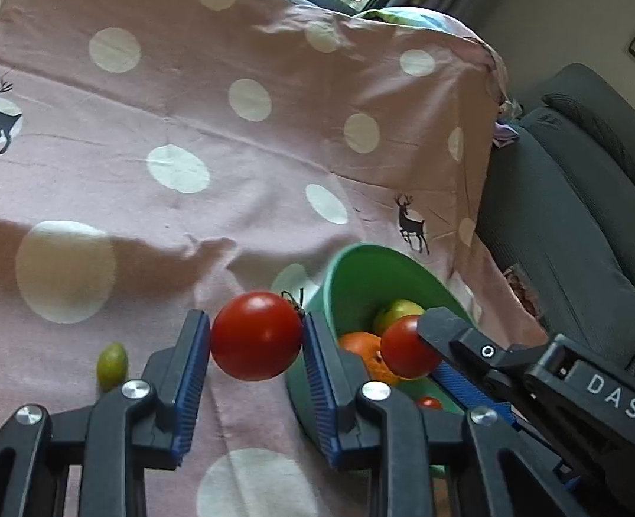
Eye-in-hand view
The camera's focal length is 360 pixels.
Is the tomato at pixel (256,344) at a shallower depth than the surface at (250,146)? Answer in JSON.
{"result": true}

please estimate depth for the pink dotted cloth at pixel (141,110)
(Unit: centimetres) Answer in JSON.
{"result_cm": 32.9}

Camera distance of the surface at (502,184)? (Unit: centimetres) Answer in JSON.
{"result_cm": 72.4}

